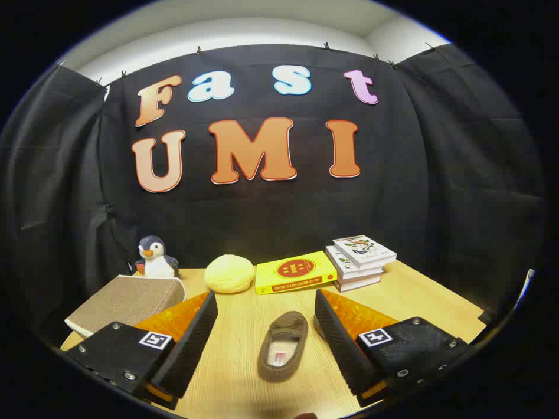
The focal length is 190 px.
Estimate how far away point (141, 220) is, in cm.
86.4
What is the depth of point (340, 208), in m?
0.833
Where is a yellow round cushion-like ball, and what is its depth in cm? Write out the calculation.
Pixel: (229, 273)
Endpoints: (203, 274), (255, 274)
Size in pixels = 255 - 203 = 52 px
Real size ≈ 16.4 cm
Depth = focal length * real size / size in pixels = 190 * 16.4 / 52 = 59.9 cm
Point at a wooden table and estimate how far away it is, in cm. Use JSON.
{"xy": [414, 295], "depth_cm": 41.6}
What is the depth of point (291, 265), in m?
0.660
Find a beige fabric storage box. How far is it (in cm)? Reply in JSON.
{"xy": [128, 301], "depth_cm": 29.0}
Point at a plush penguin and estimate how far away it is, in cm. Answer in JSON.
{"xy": [156, 258], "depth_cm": 59.8}
